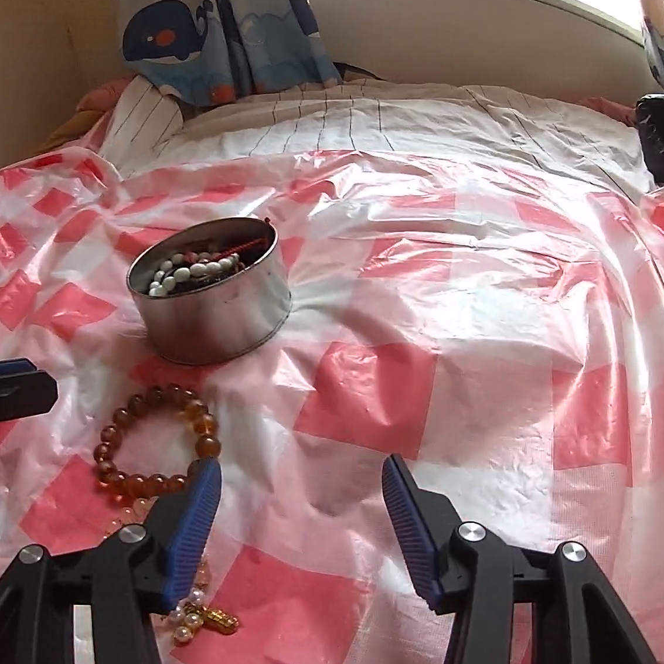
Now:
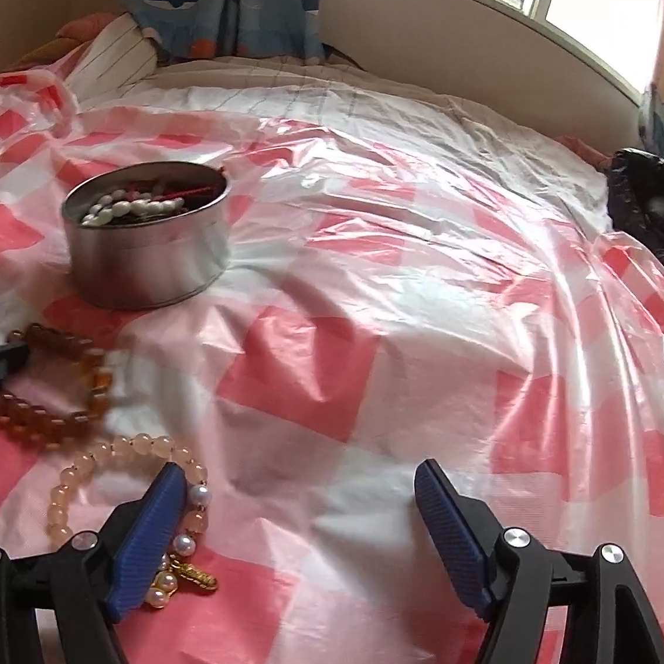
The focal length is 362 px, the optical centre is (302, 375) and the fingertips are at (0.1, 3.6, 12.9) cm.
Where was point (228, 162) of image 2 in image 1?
[274, 207]
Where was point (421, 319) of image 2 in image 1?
[473, 331]
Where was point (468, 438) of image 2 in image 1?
[529, 439]
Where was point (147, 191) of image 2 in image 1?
[204, 251]
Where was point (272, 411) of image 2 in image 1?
[345, 439]
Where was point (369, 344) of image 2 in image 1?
[427, 364]
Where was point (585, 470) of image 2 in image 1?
[647, 453]
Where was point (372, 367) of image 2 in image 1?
[432, 385]
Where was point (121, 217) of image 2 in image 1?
[184, 281]
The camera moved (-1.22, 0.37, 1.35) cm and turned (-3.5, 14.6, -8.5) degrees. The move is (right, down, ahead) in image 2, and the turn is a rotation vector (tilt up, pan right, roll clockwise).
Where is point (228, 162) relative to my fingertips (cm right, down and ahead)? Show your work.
Same point in image 1: (274, 207)
Lens distortion: too large to triangulate
Depth ≈ 26.4 cm
Right of the camera ≈ -6.3 cm
Down from the camera ≈ -18.1 cm
From the fingertips = (right, down, depth) - fingertips = (-6.3, -18.1, 26.4) - (0.1, 3.6, 12.9) = (-6.4, -21.7, 13.5) cm
Between the fingers? no
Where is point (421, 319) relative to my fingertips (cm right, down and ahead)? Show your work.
Same point in image 1: (473, 331)
Lens distortion: too large to triangulate
Depth ≈ 16.7 cm
Right of the camera ≈ 5.7 cm
Down from the camera ≈ -2.7 cm
From the fingertips = (right, down, depth) - fingertips = (5.7, -2.7, 16.7) - (0.1, 3.6, 12.9) = (5.6, -6.3, 3.8) cm
Between the fingers? no
